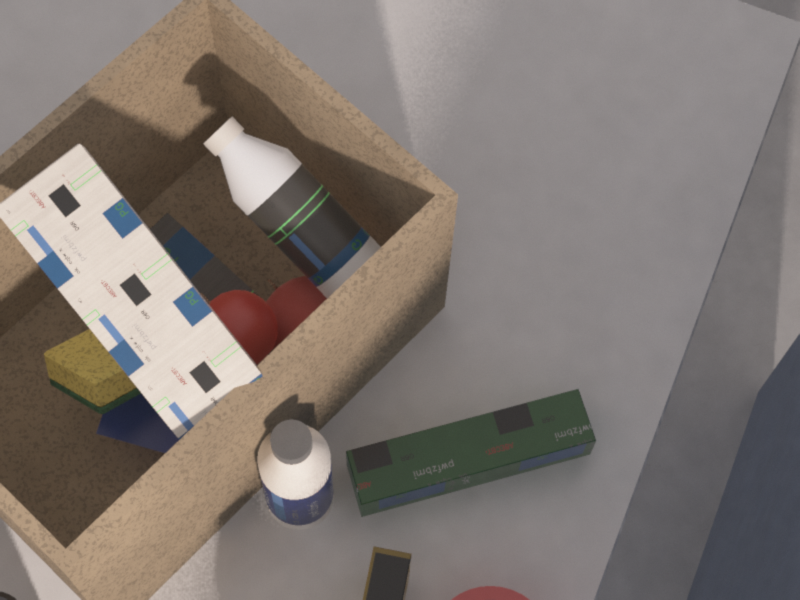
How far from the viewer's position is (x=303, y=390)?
1.19 m

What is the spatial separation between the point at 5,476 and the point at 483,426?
0.39 meters

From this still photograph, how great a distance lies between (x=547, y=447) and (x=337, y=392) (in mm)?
172

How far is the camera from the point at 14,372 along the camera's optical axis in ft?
4.34

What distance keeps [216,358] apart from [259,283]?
0.27 meters

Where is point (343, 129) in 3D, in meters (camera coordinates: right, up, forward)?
(-0.042, 0.127, 1.194)

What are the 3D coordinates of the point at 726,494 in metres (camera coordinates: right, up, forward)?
(0.446, -0.266, 2.184)

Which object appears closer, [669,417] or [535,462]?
[535,462]

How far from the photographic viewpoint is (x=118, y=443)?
130.3cm

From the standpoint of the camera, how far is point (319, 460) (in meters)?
1.17

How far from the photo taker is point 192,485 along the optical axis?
3.725 ft

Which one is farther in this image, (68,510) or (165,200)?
(165,200)

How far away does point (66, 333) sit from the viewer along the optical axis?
4.389 ft

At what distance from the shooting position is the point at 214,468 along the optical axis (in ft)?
3.77

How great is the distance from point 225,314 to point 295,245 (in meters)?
0.07

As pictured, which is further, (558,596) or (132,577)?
(558,596)

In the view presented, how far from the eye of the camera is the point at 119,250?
3.531 feet

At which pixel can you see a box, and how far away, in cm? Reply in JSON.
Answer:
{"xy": [470, 452], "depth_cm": 126.7}
